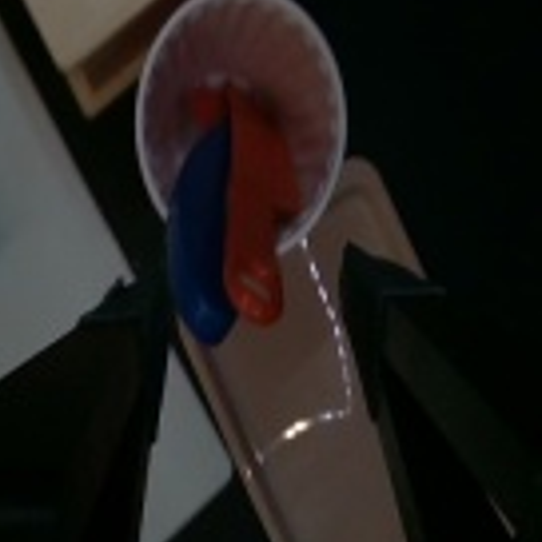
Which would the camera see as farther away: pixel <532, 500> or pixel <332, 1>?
Pixel <332, 1>
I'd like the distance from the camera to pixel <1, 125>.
35.1 centimeters
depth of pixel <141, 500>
11.5 centimeters
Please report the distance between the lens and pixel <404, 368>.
11.2 centimeters
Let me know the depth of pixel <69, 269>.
36.5 centimeters
